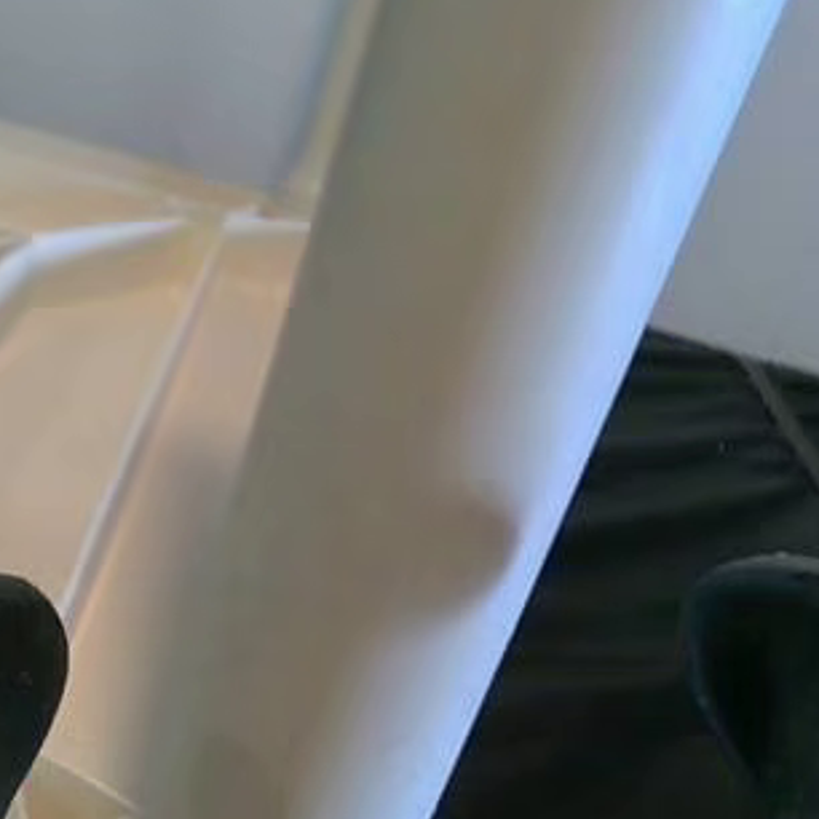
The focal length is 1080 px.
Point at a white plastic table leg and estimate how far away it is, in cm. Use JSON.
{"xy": [571, 33], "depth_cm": 8.6}
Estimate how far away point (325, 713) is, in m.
0.120
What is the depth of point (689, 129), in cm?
9.0
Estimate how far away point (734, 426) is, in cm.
58.5
